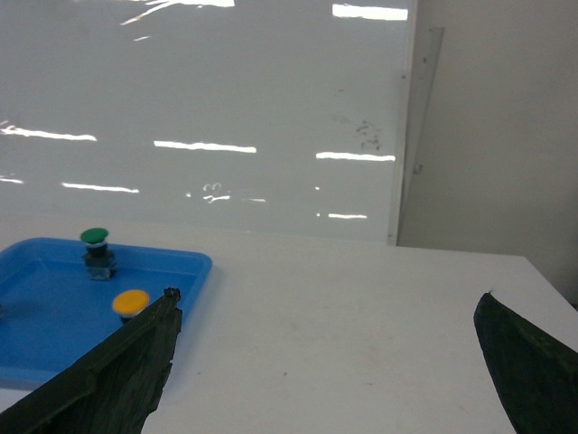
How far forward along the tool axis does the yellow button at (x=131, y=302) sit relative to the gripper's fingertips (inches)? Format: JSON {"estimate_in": 9.1}
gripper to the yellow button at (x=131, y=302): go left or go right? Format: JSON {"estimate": "left"}
